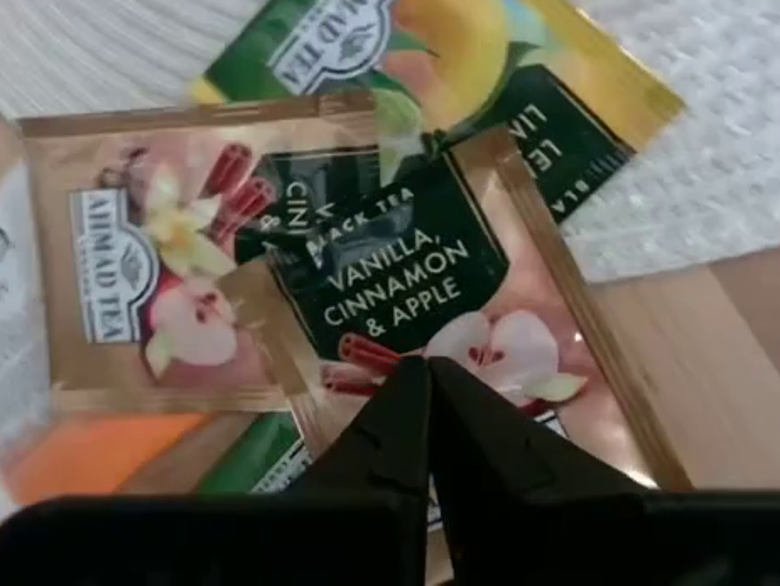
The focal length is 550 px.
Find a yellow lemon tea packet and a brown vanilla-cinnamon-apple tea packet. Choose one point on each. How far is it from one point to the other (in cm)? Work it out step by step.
Yellow lemon tea packet: at (476, 53), depth: about 10.5 cm
Brown vanilla-cinnamon-apple tea packet: at (176, 189), depth: about 11.4 cm
Difference across the image: about 6.6 cm
Depth difference = 11.4 - 10.5 = 0.9 cm
Straight-line distance = sqrt(difference across the image^2 + depth difference^2) = sqrt(6.6^2 + 0.9^2) = 6.7 cm
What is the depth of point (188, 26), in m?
0.13
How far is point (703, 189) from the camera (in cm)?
9.9
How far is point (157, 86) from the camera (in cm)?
12.9
